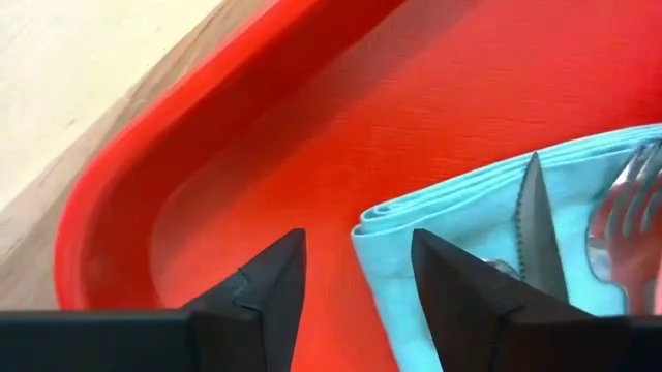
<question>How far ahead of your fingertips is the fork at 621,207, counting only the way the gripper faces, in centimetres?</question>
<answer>Along the tool axis, the fork at 621,207 sits beyond the tool tip by 2.0 centimetres.</answer>
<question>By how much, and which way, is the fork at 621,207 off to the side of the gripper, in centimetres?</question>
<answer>Measured left/right from the fingertips, the fork at 621,207 sits 9.9 centimetres right.</answer>
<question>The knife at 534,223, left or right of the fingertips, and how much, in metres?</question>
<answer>For the fingers to line up with the knife at 534,223, the hand should shift 0.066 metres right.</answer>
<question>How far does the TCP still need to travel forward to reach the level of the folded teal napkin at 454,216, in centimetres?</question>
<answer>In the gripper's forward direction, the gap from the tips to the folded teal napkin at 454,216 measures 1.7 centimetres.</answer>
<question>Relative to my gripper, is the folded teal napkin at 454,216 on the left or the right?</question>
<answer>Compared with the jaws, the folded teal napkin at 454,216 is off to the right.</answer>
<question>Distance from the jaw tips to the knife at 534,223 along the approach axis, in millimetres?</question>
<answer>The remaining forward travel before the fingers are even with the knife at 534,223 is 19 millimetres.</answer>
